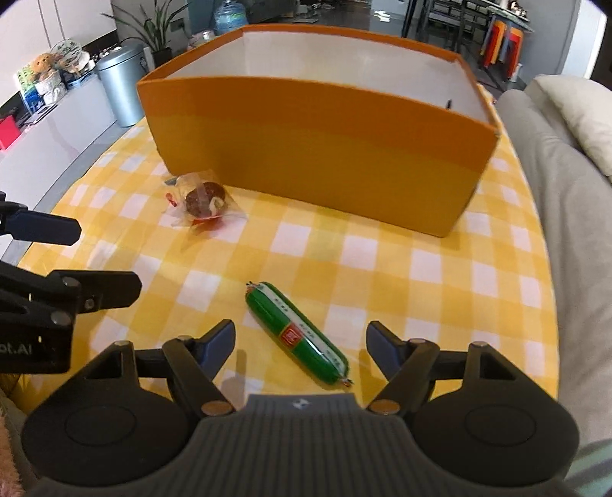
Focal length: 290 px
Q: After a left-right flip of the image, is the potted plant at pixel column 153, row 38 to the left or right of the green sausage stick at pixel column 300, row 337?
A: right
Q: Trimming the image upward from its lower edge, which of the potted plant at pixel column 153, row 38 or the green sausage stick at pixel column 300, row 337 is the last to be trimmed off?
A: the potted plant
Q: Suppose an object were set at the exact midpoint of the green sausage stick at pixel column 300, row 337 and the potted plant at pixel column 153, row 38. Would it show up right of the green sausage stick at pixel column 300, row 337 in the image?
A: no
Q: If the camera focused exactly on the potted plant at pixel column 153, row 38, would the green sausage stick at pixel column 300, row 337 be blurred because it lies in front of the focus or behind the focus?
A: in front of the focus
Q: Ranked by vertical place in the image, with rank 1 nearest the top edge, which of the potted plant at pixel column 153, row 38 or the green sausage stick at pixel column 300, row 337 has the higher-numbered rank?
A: the green sausage stick
